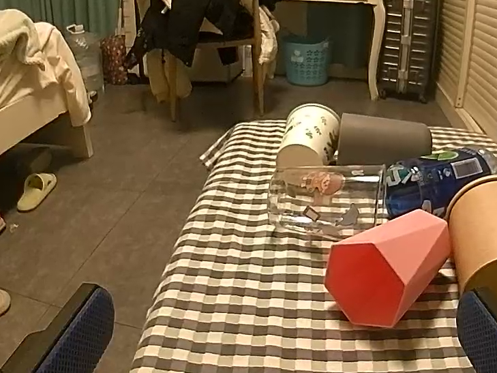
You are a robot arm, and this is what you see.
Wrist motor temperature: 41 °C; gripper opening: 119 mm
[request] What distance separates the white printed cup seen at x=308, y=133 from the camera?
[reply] ~0.448 m.
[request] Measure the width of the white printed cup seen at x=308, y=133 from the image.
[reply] ~0.060 m.
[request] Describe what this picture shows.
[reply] Several cups and a bottle lie on a checked cloth in a room, with a chair, a basket and a suitcase in the background.
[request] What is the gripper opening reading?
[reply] 119 mm
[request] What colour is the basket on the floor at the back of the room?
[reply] The basket is light blue.
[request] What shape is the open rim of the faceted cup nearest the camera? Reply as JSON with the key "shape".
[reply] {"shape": "hexagon"}
